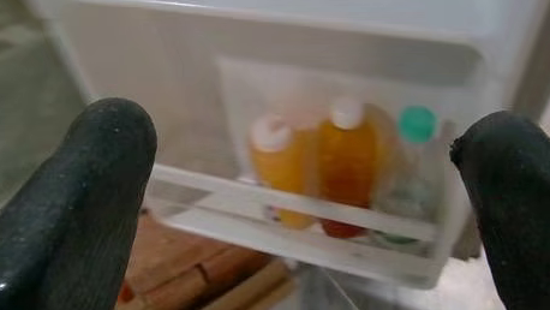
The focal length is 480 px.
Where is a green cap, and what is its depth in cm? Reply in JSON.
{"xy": [417, 123], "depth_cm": 38.4}
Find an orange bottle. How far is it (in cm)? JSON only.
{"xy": [347, 153], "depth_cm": 43.3}
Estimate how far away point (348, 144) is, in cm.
42.9
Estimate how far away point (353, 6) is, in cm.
29.4
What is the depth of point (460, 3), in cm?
27.4
